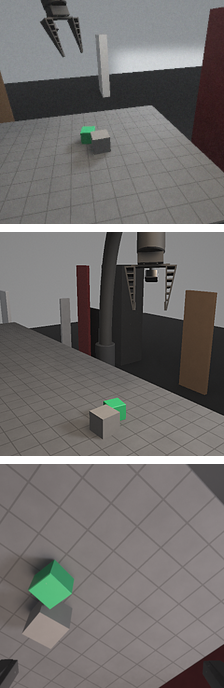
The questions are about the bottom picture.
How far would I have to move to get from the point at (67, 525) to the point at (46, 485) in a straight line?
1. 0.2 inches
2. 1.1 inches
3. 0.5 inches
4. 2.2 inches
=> 4
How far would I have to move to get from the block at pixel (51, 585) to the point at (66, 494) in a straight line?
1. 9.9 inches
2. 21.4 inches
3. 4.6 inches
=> 3
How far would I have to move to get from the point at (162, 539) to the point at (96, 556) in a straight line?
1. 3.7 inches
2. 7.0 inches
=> 1
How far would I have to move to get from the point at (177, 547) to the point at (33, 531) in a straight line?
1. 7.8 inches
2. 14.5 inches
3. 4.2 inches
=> 1
